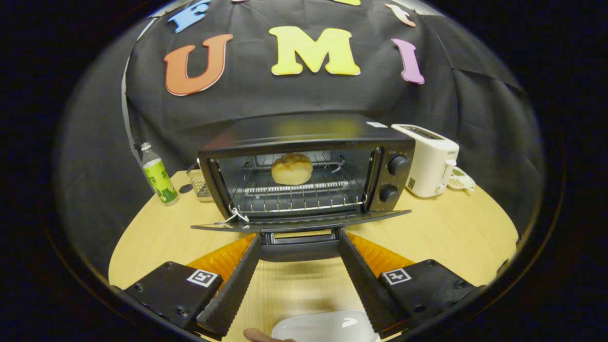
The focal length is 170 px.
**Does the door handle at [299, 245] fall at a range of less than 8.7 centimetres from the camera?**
No

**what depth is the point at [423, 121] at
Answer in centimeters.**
~63 centimetres

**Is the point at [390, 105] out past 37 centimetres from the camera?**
Yes

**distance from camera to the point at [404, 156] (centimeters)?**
~22 centimetres

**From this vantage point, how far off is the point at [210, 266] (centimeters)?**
~8 centimetres

